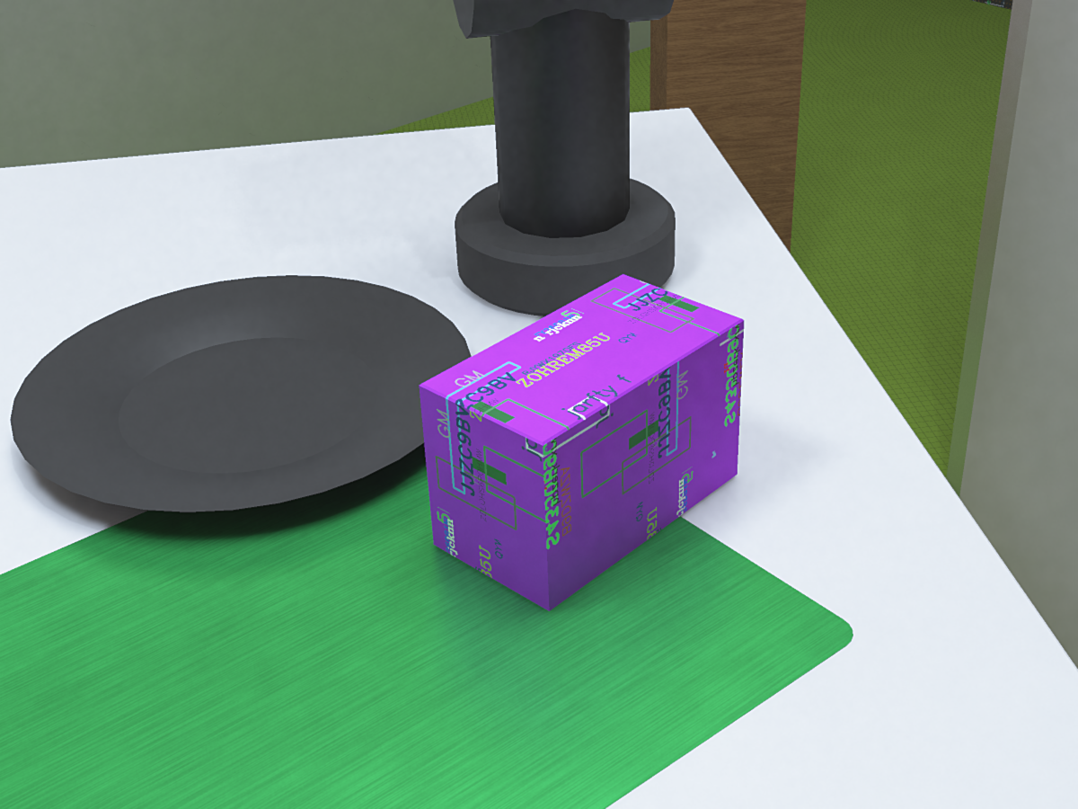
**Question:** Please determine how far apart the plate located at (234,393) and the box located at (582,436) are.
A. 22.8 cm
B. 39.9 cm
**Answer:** A

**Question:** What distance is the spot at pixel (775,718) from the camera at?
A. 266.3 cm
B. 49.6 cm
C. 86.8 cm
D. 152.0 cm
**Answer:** B

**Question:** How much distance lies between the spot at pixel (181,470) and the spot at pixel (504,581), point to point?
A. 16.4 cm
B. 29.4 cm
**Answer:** A

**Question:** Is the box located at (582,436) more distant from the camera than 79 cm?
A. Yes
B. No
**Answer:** B

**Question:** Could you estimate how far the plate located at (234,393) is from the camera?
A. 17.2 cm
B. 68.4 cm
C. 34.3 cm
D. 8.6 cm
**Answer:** B

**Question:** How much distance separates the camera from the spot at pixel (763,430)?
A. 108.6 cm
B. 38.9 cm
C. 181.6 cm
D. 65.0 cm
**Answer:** D

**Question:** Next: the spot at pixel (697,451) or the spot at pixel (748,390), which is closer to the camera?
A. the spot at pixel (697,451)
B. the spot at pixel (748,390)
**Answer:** A

